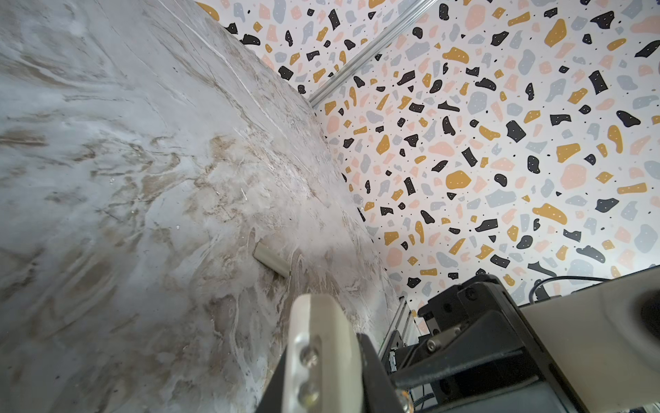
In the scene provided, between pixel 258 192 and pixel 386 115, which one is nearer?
pixel 258 192

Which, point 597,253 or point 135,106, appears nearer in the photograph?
point 135,106

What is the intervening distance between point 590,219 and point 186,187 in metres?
0.893

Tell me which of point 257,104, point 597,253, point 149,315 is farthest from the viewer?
point 597,253

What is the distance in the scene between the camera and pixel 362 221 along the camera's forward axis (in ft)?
2.446

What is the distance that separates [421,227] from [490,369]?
65.0 centimetres

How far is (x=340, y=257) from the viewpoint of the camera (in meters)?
0.490

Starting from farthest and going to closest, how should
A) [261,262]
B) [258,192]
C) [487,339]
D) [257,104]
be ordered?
[257,104]
[258,192]
[261,262]
[487,339]

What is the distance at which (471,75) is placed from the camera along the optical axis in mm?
713

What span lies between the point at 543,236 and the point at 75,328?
2.911 feet

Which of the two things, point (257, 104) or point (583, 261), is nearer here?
point (257, 104)

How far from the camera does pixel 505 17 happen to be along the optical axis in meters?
0.682

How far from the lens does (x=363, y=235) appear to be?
0.690 m

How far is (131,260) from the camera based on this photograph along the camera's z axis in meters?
0.175

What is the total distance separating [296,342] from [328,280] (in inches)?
13.95

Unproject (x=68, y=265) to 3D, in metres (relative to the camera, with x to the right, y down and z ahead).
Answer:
(-0.169, 0.035, 0.146)

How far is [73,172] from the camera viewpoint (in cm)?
17.1

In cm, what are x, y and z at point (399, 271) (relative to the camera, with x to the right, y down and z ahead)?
(23.1, 20.4, 76.7)

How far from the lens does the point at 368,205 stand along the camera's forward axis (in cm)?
81.6

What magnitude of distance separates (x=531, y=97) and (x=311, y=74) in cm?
64.4

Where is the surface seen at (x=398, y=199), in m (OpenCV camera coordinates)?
(0.228, -0.018, 0.781)

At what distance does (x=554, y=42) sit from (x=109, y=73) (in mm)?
949

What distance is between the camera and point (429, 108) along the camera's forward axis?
0.755m
